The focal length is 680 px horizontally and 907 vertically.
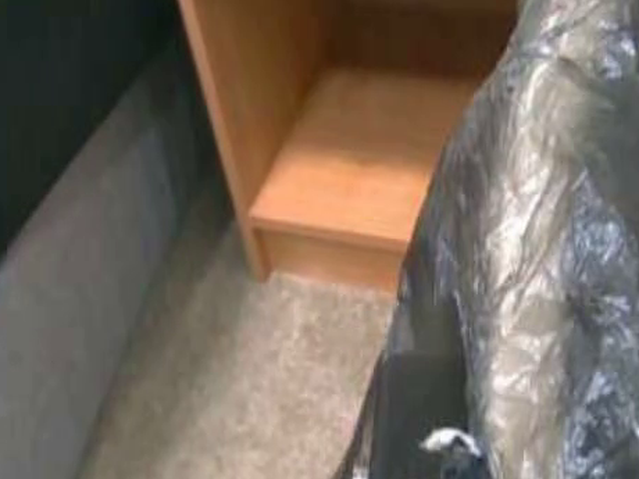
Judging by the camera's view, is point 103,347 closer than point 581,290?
No

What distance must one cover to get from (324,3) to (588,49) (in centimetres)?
68.1

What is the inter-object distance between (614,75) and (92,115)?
512mm

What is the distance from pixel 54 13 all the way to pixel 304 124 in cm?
28.7

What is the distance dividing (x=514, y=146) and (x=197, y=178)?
70.4 centimetres

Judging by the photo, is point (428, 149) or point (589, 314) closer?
point (589, 314)

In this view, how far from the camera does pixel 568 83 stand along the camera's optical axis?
12.6 cm

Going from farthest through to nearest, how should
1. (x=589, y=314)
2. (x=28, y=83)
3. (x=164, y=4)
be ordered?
1. (x=164, y=4)
2. (x=28, y=83)
3. (x=589, y=314)

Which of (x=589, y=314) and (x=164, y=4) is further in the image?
(x=164, y=4)

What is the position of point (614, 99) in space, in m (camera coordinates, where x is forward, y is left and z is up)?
(0.125, -0.056, 0.020)

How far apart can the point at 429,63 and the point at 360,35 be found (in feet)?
0.31

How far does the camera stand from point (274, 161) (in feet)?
2.34

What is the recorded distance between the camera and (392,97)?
749 millimetres

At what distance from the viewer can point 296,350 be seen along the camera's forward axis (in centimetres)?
66.2

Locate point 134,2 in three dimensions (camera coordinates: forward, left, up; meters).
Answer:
(0.615, 0.152, 0.147)

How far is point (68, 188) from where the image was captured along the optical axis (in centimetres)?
58.2

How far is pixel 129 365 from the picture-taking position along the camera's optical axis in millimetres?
683

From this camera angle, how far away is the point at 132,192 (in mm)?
676

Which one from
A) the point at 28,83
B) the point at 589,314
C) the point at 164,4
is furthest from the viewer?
the point at 164,4

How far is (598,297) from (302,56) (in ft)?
2.18

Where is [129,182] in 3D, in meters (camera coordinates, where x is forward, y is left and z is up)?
(0.671, 0.173, 0.038)

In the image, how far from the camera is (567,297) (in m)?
0.11

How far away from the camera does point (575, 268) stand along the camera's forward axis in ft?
0.36
